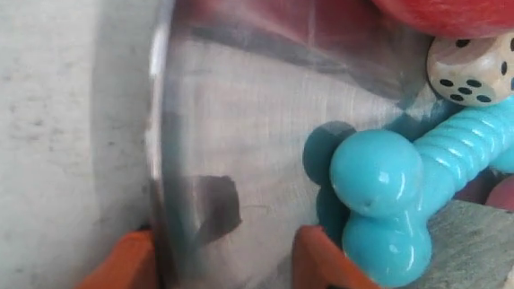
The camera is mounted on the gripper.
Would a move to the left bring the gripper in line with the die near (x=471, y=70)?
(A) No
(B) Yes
A
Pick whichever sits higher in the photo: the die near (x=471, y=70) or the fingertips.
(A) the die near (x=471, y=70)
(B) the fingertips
A
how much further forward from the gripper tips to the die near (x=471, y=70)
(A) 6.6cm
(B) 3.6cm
A
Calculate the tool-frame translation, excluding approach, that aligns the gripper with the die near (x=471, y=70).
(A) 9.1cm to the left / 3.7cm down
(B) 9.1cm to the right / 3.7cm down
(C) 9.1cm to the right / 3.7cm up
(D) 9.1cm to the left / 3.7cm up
C
